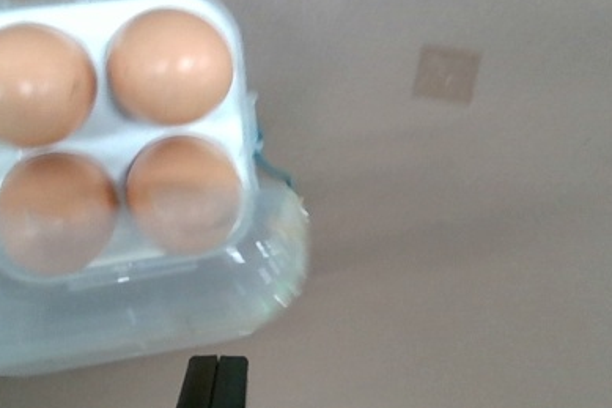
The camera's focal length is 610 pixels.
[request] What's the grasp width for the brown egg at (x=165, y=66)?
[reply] 41 mm wide.
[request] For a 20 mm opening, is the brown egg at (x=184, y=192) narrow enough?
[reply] No
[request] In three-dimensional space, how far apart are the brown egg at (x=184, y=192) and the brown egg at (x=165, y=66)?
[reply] 43 mm or so.
